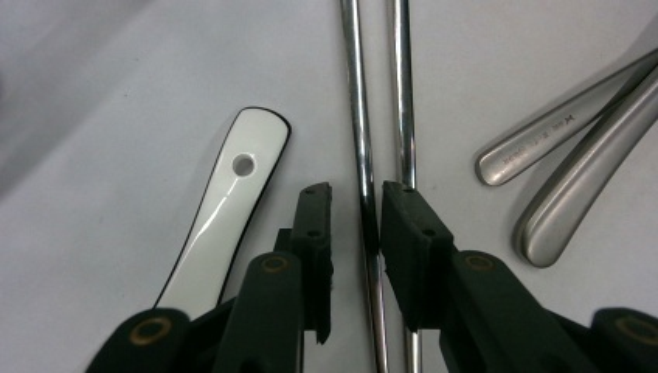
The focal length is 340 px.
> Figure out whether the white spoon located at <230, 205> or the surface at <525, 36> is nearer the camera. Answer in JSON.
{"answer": "white spoon located at <230, 205>"}
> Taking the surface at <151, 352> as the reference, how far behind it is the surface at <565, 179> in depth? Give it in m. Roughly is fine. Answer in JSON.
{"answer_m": 0.07}
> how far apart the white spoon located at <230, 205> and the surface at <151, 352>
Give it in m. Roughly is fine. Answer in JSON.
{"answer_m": 0.05}
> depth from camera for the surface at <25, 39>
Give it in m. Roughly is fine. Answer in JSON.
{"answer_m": 0.10}
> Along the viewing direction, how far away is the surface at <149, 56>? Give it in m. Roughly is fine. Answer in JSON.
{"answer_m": 0.10}
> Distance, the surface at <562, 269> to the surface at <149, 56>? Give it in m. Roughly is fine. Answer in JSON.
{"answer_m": 0.16}
